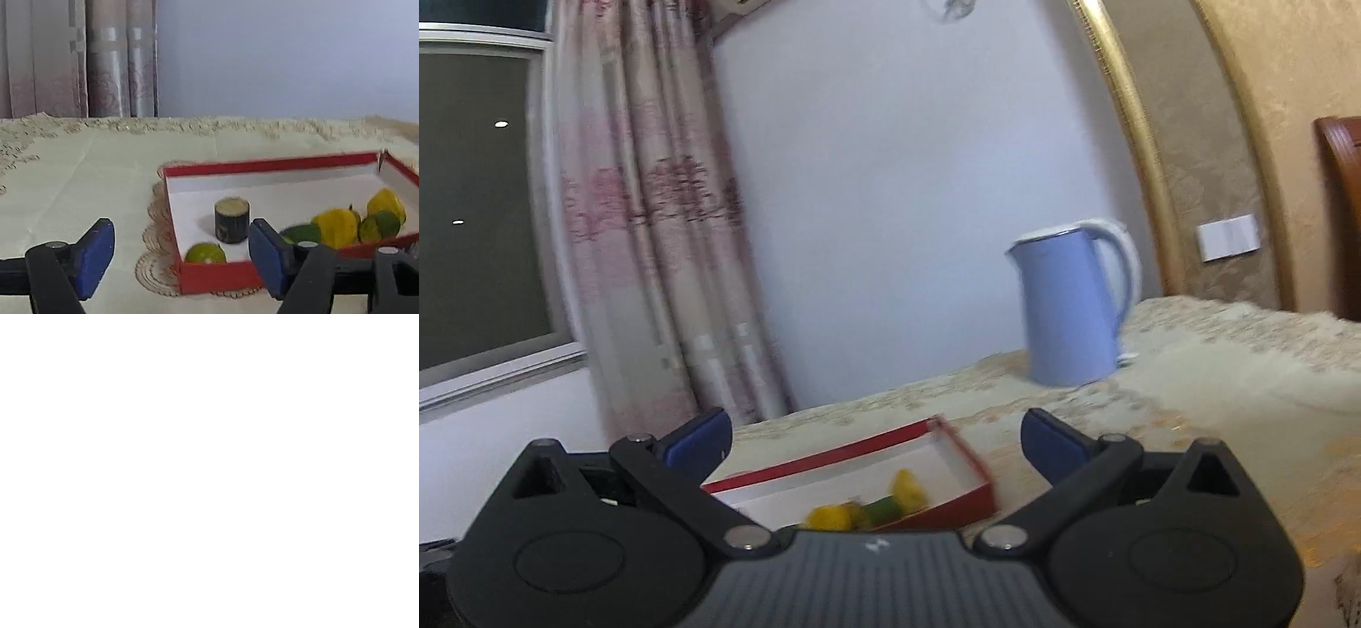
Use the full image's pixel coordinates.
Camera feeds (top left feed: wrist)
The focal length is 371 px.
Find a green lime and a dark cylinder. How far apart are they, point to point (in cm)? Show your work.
Green lime: at (206, 254), depth ≈ 28.6 cm
Dark cylinder: at (233, 219), depth ≈ 33.7 cm
Difference in the image plane ≈ 3.3 cm
Depth difference = 33.7 - 28.6 = 5.1 cm
Straight-line distance = √(difference in the image plane² + depth difference²) = √(3.3² + 5.1²) = 6.1 cm
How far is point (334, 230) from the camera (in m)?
0.321
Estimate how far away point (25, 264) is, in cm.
8.7
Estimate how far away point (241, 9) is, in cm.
128.2
